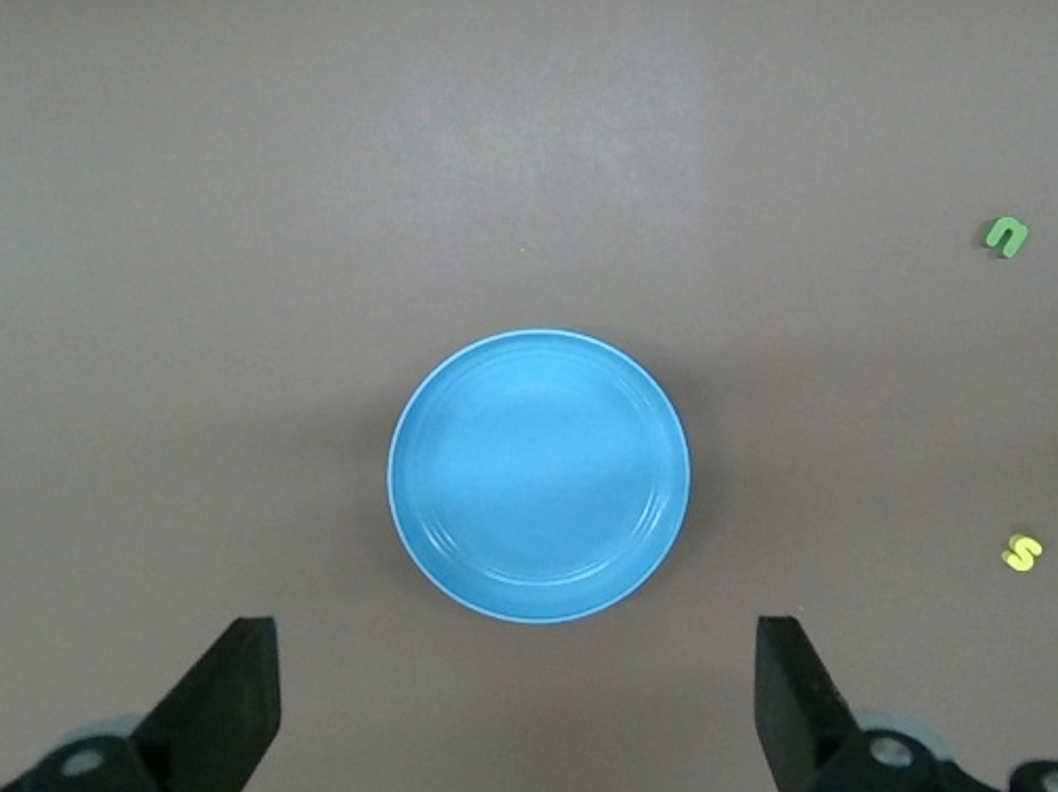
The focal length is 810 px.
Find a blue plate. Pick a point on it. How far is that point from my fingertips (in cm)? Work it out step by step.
Where the fingertips would meet: pixel (520, 635), depth: about 16.4 cm
Blue plate: pixel (538, 460), depth: about 54.7 cm
Ahead = object depth - fingertip depth = 54.7 - 16.4 = 38.3 cm
Right of the fingertips: about -1.2 cm
Down from the fingertips: about 2.7 cm
Total distance = sqrt(ahead^2 + right^2 + down^2) = sqrt(38.3^2 + (-1.2)^2 + 2.7^2) = 38.4 cm
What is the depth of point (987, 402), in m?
0.562
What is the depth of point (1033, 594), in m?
0.578
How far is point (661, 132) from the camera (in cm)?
53.6
